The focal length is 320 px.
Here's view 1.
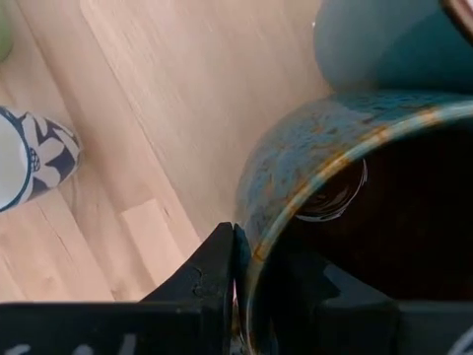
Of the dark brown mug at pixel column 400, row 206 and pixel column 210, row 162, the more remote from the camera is pixel column 210, row 162.
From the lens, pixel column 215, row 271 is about 6.9cm away.
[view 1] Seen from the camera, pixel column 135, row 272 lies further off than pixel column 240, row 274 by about 27.1cm.
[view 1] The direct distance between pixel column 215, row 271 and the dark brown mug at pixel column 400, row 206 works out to 12.5cm.
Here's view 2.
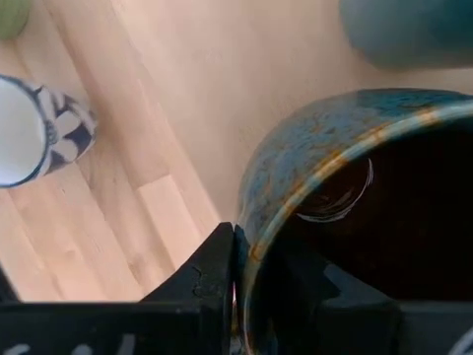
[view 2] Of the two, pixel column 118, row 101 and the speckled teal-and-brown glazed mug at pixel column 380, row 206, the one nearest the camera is the speckled teal-and-brown glazed mug at pixel column 380, row 206.
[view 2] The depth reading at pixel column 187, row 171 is 34.3cm.
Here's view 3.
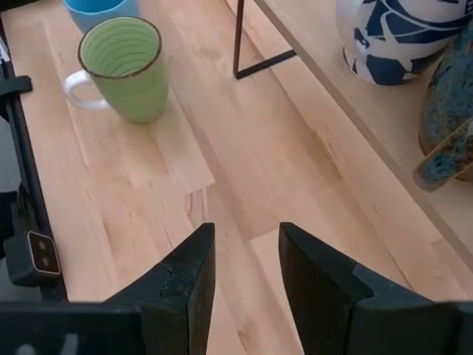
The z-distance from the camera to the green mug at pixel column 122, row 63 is 37.5cm.
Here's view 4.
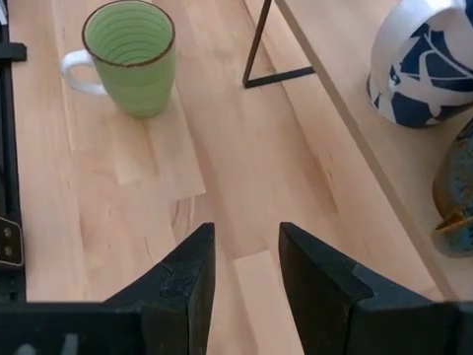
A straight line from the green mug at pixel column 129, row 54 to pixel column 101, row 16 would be 5.1cm long.
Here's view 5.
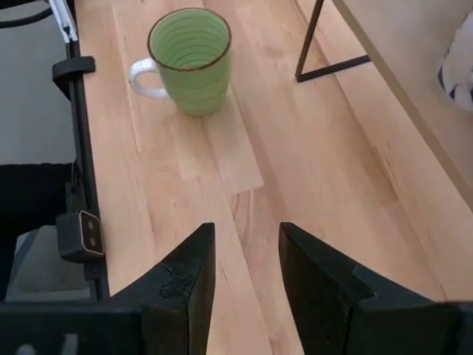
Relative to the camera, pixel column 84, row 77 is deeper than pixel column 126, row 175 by 6.3cm.
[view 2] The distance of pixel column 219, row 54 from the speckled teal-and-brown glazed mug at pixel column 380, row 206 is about 12.1cm.
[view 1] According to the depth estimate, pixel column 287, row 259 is 7.8cm from the camera.
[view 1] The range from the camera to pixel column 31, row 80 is 32.7cm.
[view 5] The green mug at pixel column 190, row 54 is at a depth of 38.0cm.
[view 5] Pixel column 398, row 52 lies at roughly 26.5cm from the camera.
